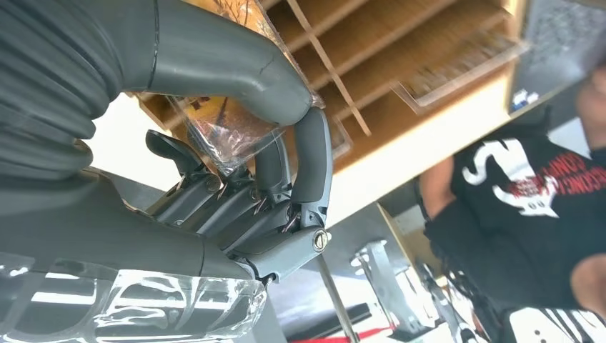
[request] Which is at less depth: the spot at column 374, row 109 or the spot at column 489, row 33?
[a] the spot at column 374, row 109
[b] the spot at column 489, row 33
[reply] b
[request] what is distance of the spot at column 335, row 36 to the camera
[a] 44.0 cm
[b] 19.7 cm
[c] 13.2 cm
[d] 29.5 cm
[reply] b
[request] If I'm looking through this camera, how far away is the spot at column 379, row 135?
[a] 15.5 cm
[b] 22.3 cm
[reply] b
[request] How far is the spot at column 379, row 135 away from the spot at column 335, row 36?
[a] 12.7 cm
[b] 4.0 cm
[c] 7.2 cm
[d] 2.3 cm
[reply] c
